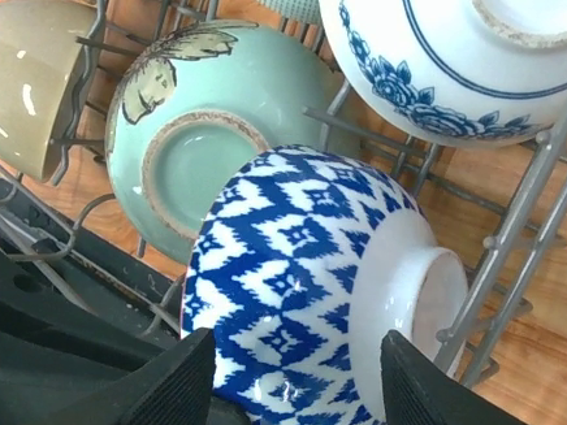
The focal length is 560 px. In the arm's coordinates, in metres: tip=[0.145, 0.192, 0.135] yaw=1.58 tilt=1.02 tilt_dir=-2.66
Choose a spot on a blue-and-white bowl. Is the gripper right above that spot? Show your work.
Blue-and-white bowl: pixel (321, 270)
Going straight down, the gripper lands at: (300, 339)
Gap right in the image ≈ 0.003 m
Gap up in the image ≈ 0.019 m
Image right, in the arm's axes = (cos(yaw), sin(yaw)) = (cos(1.58), sin(1.58)) = (-0.009, 1.000)
Image up, in the arm's axes = (-sin(yaw), cos(yaw)) = (-1.000, -0.009)
Move = gap right × image right + gap up × image up = 0.003 × (-0.009, 1.000) + 0.019 × (-1.000, -0.009) = (-0.019, 0.003) m
Goal = tip + move = (0.145, 0.192) + (-0.019, 0.003) = (0.126, 0.195) m
Distance to move = √((-0.019)² + 0.003²) = 0.019 m
Lined up (within 0.02 m)? 0.019 < 0.02, so yes
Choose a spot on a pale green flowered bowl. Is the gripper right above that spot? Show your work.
Pale green flowered bowl: pixel (219, 89)
Going straight down, the gripper lands at: (300, 339)
Gap right in the image ≈ -0.063 m
Gap up in the image ≈ 0.087 m
Image right, in the arm's axes = (cos(yaw), sin(yaw)) = (cos(1.58), sin(1.58)) = (-0.009, 1.000)
Image up, in the arm's axes = (-sin(yaw), cos(yaw)) = (-1.000, -0.009)
Move = gap right × image right + gap up × image up = -0.063 × (-0.009, 1.000) + 0.087 × (-1.000, -0.009) = (-0.086, -0.064) m
Goal = tip + move = (0.145, 0.192) + (-0.086, -0.064) = (0.059, 0.128) m
Distance to move = √((-0.086)² + (-0.064)²) = 0.107 m
Lined up (within 0.02 m)? 0.107 ≥ 0.02, so no
